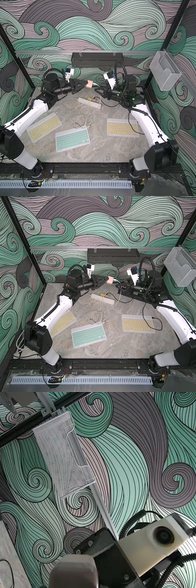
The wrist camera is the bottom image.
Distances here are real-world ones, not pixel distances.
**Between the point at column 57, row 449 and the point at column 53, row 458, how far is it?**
Roughly 3.5cm.

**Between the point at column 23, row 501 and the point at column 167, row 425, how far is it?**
Roughly 66.3cm.

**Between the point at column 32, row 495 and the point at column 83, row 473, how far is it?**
Roughly 27.1cm.

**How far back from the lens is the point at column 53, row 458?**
I'd estimate 58.8cm.

